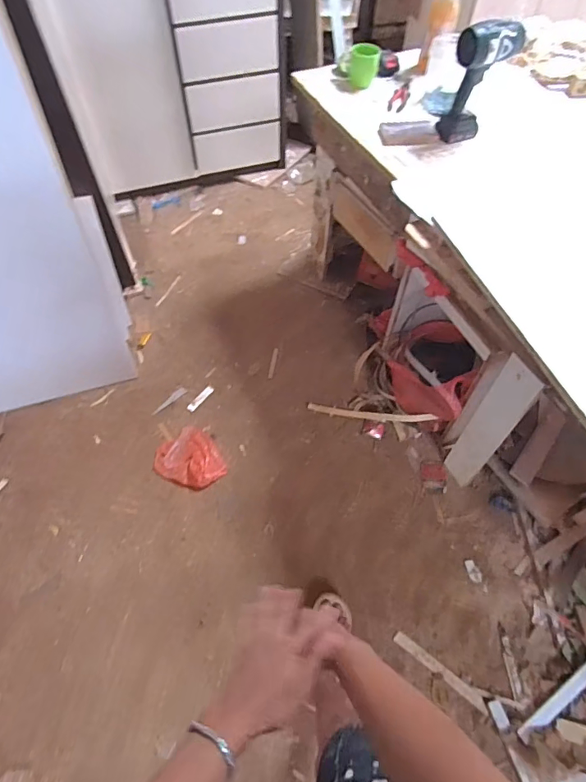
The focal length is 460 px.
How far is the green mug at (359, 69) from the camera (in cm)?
142.3
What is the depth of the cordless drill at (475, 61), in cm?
118.5
